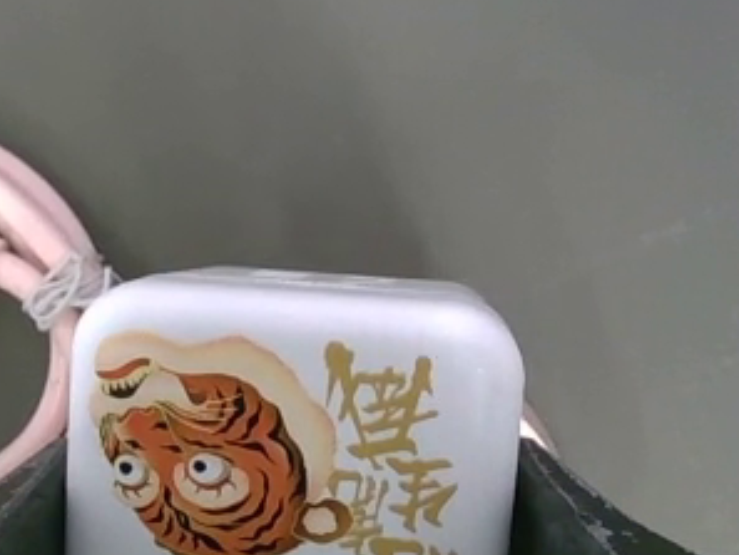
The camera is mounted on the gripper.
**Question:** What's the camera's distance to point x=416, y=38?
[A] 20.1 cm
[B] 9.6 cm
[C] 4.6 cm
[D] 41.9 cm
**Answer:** [A]

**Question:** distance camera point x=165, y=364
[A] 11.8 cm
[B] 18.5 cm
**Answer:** [A]

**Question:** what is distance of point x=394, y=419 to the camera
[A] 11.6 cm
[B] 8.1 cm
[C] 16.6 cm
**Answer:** [A]

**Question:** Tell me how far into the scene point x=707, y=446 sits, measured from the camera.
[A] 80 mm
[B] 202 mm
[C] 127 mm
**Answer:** [B]

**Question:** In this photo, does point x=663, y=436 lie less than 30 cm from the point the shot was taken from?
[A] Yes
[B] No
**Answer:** [A]

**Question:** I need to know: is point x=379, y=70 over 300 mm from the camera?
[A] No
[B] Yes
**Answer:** [A]

